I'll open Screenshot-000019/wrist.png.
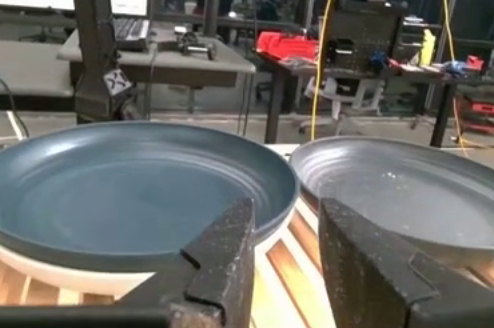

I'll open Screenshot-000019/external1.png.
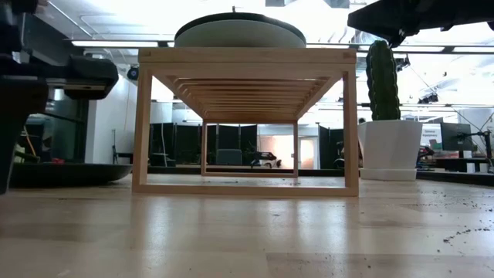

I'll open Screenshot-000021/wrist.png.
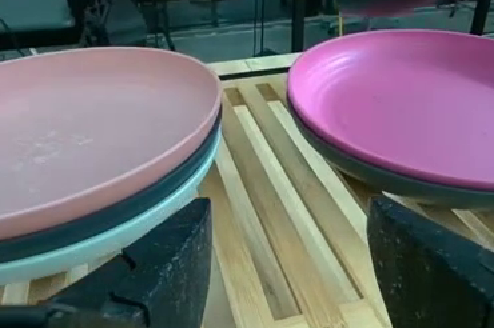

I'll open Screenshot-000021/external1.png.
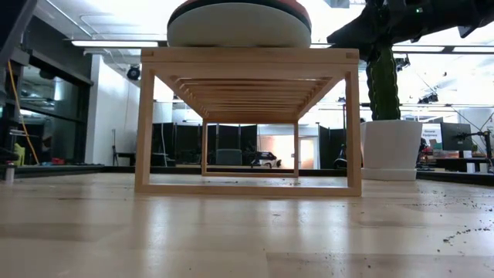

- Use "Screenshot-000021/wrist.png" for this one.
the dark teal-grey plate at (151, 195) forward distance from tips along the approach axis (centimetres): 6
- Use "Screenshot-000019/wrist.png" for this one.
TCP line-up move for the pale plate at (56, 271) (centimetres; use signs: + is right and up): (-10, -6)
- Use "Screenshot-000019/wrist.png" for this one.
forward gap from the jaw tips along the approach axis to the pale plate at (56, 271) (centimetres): 6
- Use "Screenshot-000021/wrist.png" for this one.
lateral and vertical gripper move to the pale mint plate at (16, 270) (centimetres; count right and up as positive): (-10, -5)
